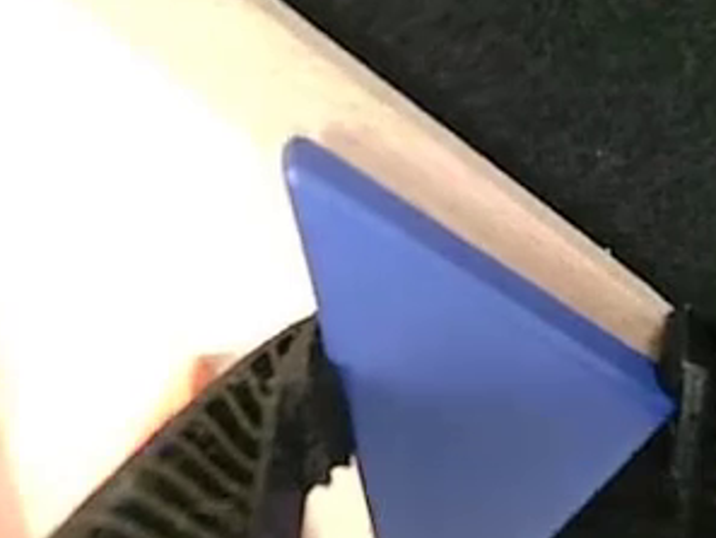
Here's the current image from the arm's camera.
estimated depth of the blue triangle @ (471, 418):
12.3 centimetres
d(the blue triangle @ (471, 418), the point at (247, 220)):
3.6 centimetres
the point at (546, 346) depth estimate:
11.8 centimetres
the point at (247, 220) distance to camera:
13.5 centimetres
